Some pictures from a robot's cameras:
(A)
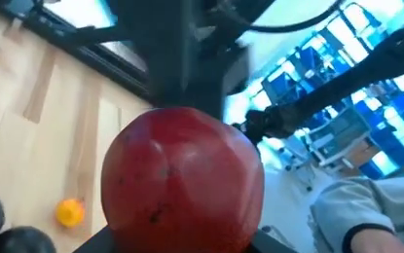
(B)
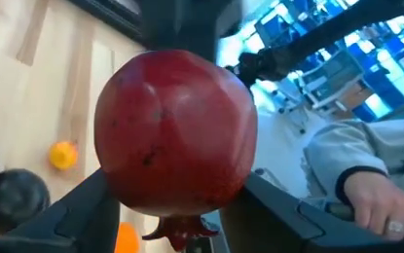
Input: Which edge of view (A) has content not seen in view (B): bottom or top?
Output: Top.
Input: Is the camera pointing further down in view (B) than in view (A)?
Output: Yes.
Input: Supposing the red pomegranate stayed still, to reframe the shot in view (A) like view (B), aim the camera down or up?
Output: Down.
